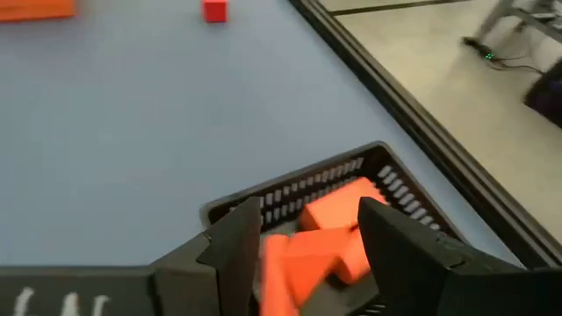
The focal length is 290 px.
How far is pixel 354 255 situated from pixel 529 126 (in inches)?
81.70

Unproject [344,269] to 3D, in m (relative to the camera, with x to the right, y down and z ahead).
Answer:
(0.042, 0.075, 0.192)

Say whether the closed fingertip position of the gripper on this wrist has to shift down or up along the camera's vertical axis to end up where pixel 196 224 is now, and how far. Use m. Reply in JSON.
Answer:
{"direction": "down", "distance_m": 0.034}

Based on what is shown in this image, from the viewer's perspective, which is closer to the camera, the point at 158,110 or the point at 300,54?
the point at 158,110

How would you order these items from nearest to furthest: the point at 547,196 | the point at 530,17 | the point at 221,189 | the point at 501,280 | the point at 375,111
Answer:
the point at 501,280, the point at 221,189, the point at 375,111, the point at 547,196, the point at 530,17

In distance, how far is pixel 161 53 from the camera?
337 millimetres

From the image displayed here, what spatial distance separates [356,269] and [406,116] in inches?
7.64

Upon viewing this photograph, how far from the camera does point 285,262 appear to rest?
18.3 centimetres

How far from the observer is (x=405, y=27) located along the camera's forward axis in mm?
2099

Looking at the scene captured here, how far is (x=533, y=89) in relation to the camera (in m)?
1.805

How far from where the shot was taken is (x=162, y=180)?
0.798 feet

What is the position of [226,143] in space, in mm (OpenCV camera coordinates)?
(-54, -14, 275)

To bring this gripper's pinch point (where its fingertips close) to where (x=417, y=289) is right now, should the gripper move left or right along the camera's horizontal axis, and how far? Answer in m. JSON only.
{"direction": "right", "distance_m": 0.022}

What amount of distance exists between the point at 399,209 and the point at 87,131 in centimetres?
28.4

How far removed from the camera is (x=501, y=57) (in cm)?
200.0

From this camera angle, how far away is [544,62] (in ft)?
6.595

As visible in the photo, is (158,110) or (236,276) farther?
(158,110)

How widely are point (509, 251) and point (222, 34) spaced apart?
39.5 cm

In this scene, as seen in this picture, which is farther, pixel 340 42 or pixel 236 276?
pixel 340 42

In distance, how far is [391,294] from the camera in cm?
8.1

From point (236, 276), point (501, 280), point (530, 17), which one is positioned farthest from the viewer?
point (530, 17)

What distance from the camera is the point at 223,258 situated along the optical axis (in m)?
0.061

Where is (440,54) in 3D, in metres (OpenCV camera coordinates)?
(1.105, -0.723, 1.965)

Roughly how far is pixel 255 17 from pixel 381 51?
170.6 cm

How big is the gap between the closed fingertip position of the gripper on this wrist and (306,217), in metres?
0.111

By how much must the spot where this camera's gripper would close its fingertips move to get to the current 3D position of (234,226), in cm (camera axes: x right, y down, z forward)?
(-2.4, 0.0, -3.1)

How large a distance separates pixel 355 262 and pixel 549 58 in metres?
2.768
